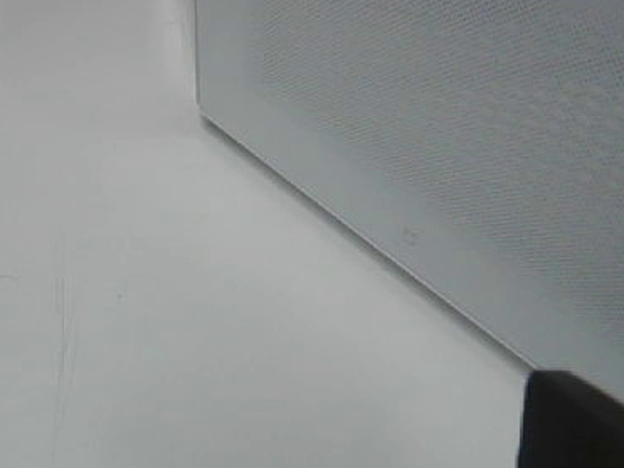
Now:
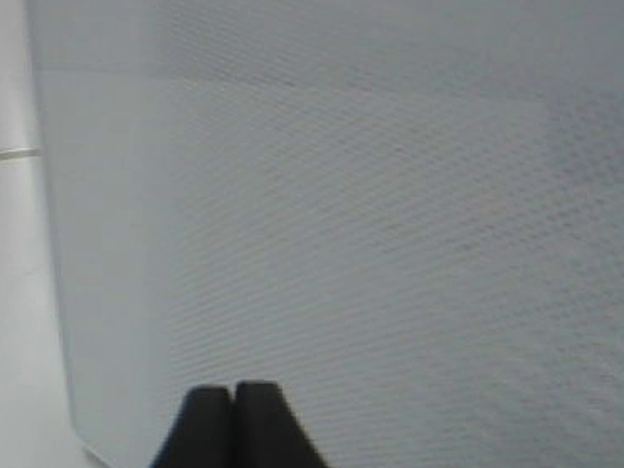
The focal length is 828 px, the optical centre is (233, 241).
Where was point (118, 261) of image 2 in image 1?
out of view
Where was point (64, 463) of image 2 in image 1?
[190, 129]
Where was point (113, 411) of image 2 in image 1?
[221, 92]
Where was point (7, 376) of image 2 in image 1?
[156, 82]
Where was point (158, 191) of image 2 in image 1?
out of view
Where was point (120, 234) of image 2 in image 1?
out of view
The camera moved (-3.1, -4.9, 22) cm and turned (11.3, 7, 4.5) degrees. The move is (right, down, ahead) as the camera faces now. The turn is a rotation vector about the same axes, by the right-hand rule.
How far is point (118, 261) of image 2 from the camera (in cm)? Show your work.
In image 1: out of view, so can't triangulate
Depth by eye ≈ 25.6 cm
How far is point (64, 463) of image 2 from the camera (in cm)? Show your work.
In image 1: (190, 129)
Lens distortion: small
Corrected for the turn = (190, 129) rotated by (-11.3, -7, -4.5) degrees = (85, 300)
Shift in y = 300 - 463 = -163 px
Pixels from centre = 300 - 241 = 59 px
Depth = (focal length * move down - pixels from centre * move ahead) / shift = (828 * (-4.9) - 59 * 22) / (-163) = (-4057.2 - 1298) / (-163) = -5355.2 / (-163) = 32.9 cm
